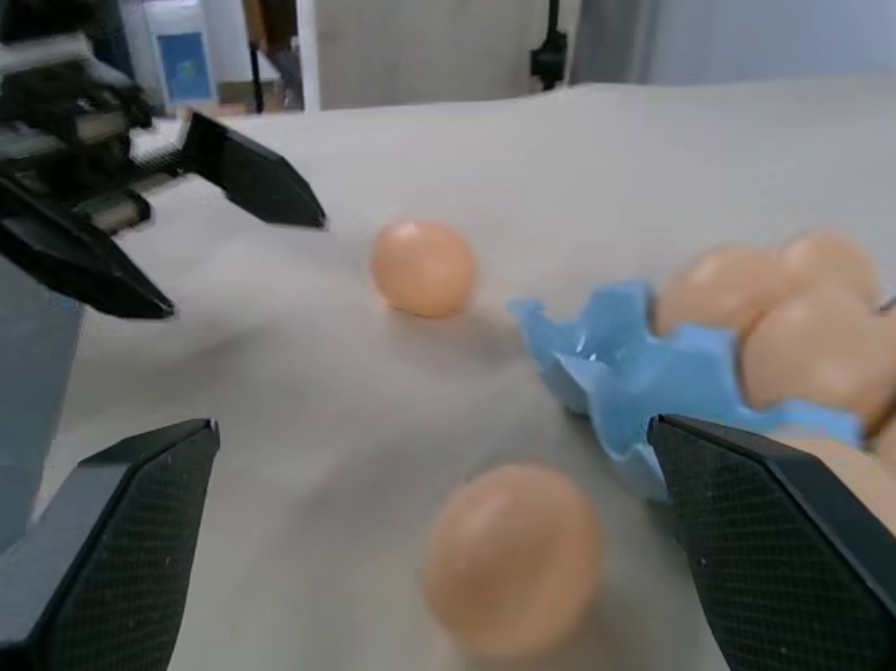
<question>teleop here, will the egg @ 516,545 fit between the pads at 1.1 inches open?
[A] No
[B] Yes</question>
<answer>A</answer>
